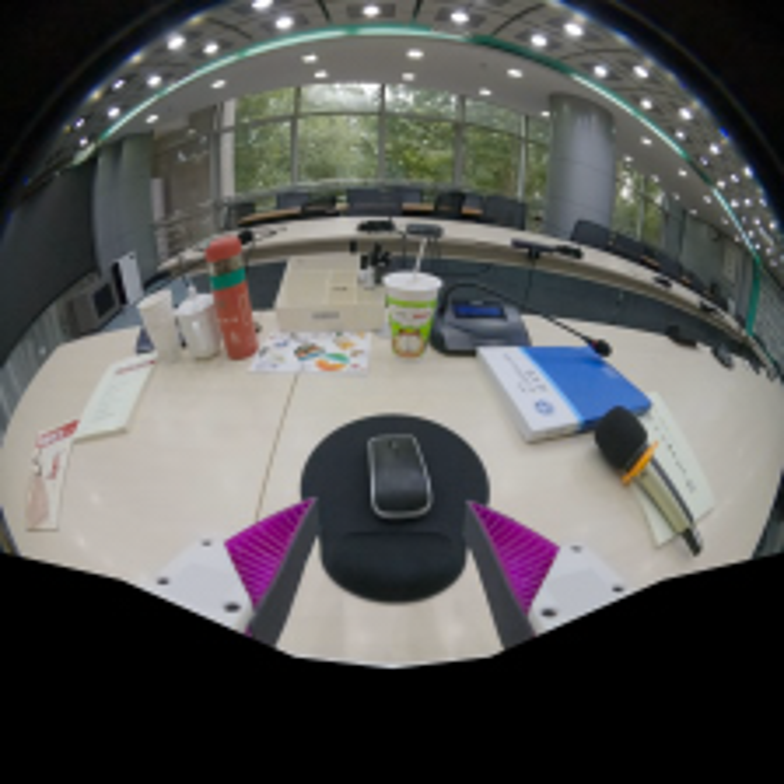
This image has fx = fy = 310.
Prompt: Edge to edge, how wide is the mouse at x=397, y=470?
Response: 2.1 in

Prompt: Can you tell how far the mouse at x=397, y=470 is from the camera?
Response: 12.3 in

